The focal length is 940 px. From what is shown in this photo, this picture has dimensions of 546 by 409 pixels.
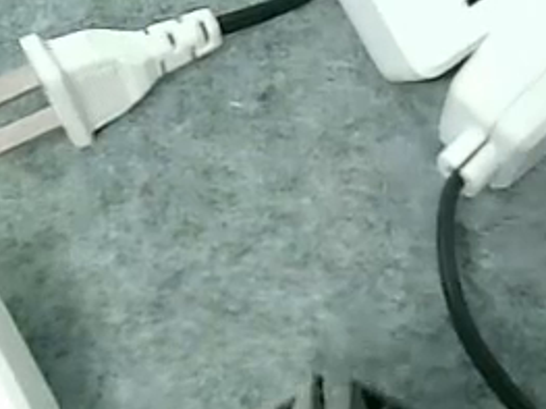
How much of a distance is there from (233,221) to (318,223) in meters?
0.02

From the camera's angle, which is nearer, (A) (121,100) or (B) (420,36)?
(B) (420,36)

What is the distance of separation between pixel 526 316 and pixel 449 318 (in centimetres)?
1.5

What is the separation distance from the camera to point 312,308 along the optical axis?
7.23 inches

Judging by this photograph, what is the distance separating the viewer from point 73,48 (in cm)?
19.7

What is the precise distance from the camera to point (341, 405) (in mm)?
173

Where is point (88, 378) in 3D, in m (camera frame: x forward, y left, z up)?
(0.186, 0.035, -0.034)

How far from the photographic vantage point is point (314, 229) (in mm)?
191

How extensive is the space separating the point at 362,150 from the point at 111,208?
0.05m

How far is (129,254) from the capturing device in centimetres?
19.7

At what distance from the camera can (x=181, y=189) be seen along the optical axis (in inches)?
7.92

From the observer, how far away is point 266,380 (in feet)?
0.59

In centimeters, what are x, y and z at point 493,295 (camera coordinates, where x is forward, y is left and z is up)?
(17.8, -4.2, -1.8)

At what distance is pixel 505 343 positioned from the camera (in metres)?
0.17

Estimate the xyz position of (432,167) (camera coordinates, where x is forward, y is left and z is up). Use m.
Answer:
(0.193, -0.033, 0.008)

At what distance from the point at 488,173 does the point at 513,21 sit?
2.8 centimetres

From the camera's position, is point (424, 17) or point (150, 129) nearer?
point (424, 17)

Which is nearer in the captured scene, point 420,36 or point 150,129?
point 420,36

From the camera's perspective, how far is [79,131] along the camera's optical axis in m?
0.21

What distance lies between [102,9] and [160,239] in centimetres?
6.1

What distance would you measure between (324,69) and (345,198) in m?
0.03
